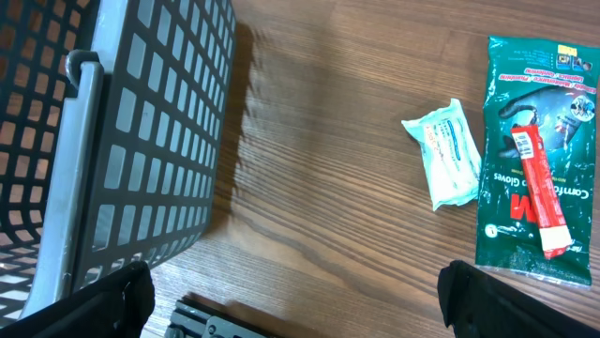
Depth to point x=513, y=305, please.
The depth is 67 millimeters.
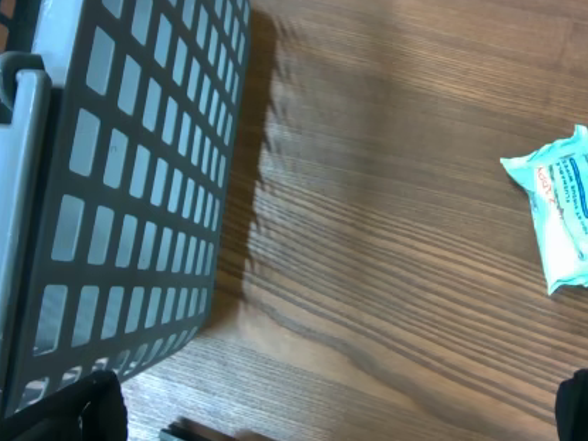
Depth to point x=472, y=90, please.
The depth is 407 millimeters.
